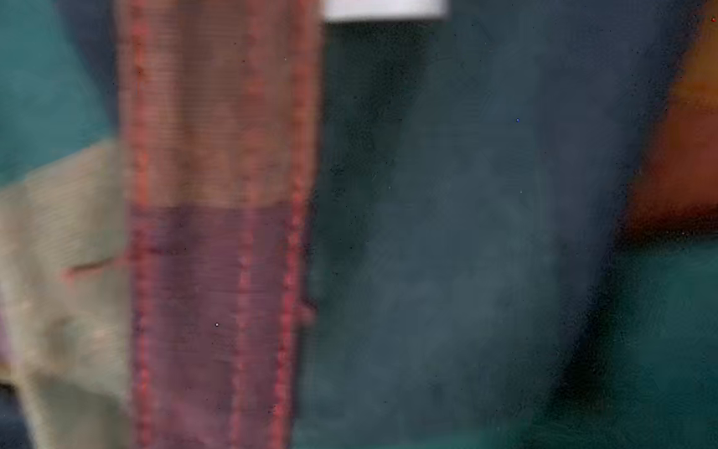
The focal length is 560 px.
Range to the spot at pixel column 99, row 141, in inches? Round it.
2 inches.
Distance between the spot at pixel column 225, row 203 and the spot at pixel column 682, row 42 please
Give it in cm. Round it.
4 centimeters.
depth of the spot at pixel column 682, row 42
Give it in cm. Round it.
6 centimeters.
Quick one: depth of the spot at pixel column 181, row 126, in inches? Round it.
2 inches.
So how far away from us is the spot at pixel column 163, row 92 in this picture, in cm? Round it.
6 centimeters.
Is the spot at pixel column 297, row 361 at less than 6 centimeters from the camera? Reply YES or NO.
NO.
